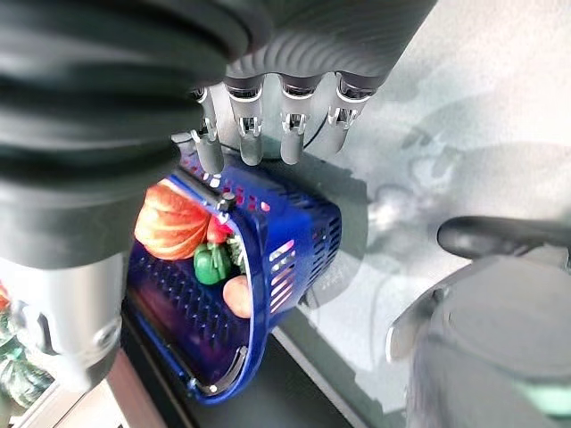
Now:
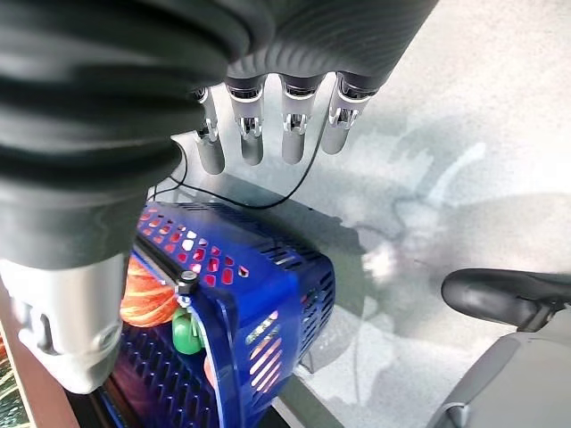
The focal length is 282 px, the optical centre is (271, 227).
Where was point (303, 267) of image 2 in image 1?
[315, 210]
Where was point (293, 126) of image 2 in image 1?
on the gripper
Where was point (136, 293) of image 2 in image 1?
[166, 227]
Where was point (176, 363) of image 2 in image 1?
[197, 291]
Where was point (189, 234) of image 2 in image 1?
[215, 175]
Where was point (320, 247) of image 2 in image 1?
[330, 197]
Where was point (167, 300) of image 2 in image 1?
[191, 235]
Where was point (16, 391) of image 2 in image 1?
hidden
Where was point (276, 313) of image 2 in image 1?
[292, 241]
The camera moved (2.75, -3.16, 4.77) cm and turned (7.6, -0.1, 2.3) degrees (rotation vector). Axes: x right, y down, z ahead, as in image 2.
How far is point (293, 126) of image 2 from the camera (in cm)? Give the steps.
In image 1: it moves with the camera, so can't triangulate
Depth ≈ 16.1 cm
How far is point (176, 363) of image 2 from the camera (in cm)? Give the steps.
In image 1: (197, 291)
Lens distortion: small
Without the rotation = (197, 291) rotated by (-7.6, 0.1, -2.3) degrees = (198, 335)
Shift in y = 335 − 363 = -28 px
Pixels from centre = 335 − 227 = 108 px
Depth = (focal length × move down − pixels from centre × move ahead) ÷ shift = (282 × (-3.16) − 108 × 4.77) ÷ (-28) = (-891.12 − 515.16) ÷ (-28) = -1406.28 ÷ (-28) = 50.2 cm
